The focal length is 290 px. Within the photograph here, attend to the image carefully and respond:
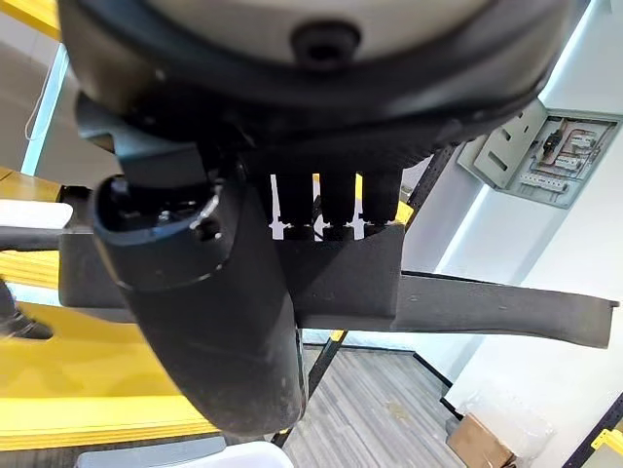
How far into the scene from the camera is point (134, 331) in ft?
3.040

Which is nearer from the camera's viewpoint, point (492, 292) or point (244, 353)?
point (244, 353)

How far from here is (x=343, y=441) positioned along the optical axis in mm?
1160

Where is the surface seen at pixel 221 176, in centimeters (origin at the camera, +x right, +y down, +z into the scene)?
(-1.8, -1.3, 5.8)

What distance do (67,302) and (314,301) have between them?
9.3cm

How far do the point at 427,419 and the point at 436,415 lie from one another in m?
0.103

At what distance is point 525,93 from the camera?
51 millimetres

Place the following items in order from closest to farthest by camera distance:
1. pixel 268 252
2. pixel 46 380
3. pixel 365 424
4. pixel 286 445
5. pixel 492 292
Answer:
pixel 268 252
pixel 492 292
pixel 46 380
pixel 286 445
pixel 365 424

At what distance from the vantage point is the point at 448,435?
1.532m

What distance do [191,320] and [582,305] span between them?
0.137m

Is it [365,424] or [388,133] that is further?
[365,424]

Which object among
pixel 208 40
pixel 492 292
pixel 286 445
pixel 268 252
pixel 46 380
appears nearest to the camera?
pixel 208 40

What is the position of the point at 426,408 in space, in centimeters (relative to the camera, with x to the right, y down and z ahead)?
(66.3, 93.5, 167.5)

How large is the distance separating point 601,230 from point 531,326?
6.383 feet

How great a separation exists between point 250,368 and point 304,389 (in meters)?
0.039

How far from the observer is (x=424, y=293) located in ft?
0.326

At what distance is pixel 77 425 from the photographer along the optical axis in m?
0.609

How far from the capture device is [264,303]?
0.069 meters

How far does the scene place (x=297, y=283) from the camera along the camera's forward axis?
8.8 centimetres

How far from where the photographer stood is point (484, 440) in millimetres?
1280

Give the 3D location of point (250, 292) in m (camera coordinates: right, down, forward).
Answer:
(-0.013, 0.011, 0.065)

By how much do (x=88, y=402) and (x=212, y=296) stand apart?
848mm

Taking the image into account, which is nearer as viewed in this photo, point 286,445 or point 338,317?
point 338,317
